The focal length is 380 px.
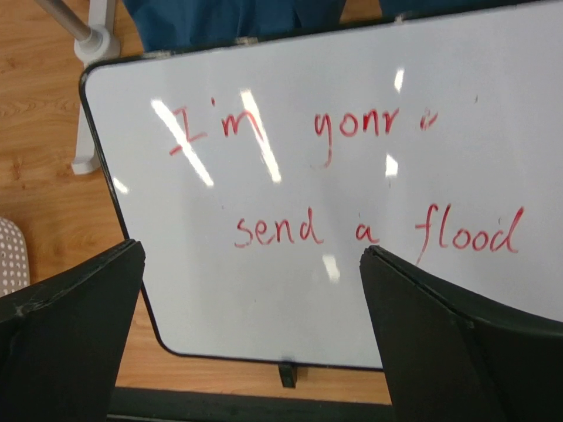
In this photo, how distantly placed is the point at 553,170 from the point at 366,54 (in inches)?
5.63

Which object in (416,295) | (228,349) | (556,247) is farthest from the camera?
(228,349)

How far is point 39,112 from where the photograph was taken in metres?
0.53

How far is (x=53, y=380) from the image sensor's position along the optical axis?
8.2 cm

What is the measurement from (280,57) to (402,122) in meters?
0.09

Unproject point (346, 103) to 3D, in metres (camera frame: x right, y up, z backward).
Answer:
(0.044, 0.073, -0.259)

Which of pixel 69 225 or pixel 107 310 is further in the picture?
pixel 69 225

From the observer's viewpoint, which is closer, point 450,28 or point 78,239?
point 450,28

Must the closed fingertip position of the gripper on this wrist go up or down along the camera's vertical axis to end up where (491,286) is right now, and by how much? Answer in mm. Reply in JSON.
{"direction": "down", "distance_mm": 42}

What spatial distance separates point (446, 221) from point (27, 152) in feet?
1.80

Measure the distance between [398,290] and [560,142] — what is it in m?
0.21

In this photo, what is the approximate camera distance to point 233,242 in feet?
1.06

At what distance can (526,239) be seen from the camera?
11.10 inches

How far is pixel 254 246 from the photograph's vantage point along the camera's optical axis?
32.1 cm

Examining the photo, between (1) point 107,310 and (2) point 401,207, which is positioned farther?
(2) point 401,207

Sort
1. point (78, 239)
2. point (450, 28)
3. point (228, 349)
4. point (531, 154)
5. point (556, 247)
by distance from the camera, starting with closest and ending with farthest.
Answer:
point (450, 28) < point (531, 154) < point (556, 247) < point (228, 349) < point (78, 239)

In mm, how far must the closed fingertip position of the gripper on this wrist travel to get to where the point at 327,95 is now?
152

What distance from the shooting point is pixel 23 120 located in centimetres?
53.1

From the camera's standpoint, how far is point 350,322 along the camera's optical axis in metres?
0.34

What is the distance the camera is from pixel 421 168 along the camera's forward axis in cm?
27.1

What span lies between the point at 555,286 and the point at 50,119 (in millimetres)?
615

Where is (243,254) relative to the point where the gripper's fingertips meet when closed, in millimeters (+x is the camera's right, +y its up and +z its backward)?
(-20, -21, -178)

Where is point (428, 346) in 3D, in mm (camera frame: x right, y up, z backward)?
(36, -33, -95)

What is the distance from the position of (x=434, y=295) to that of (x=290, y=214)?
0.690 ft

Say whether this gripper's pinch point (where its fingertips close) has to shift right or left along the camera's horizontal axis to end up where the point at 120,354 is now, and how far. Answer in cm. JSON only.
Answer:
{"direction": "left", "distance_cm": 4.2}

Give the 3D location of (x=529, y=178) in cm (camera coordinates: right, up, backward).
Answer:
(16.4, 2.2, -26.3)

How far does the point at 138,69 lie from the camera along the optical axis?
0.882 ft
